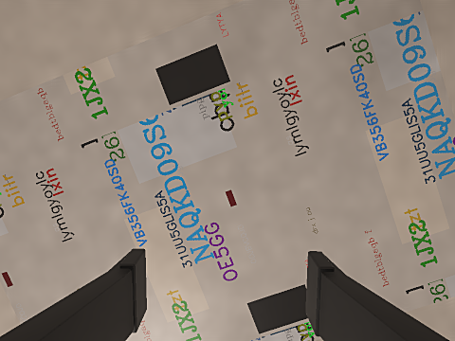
TCP lateral offset to the sheet of paper at (232, 170):
Right: 0.4 cm.
measured fingertip distance to pixel (303, 59):
13.1 cm.
pixel (156, 105) offset left or right of the fingertips:
Left: 4.1 cm.
